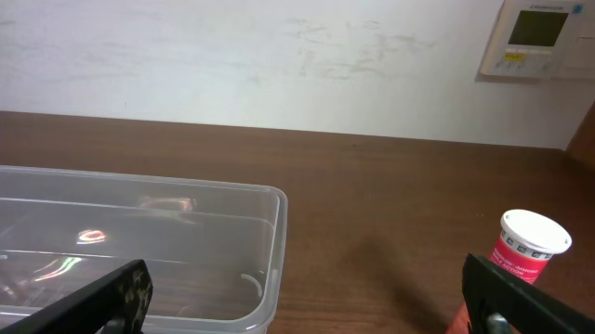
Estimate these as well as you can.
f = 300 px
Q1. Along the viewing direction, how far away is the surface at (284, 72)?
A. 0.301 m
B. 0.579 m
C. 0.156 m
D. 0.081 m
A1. B.

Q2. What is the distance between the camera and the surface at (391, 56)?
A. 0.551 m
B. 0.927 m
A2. A.

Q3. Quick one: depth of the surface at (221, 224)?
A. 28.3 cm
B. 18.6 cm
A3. A.

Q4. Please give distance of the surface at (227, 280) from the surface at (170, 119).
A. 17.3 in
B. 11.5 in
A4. A.

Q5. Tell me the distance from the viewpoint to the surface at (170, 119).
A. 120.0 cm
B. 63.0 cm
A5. B.

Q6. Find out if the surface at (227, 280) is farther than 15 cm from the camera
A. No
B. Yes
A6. B.

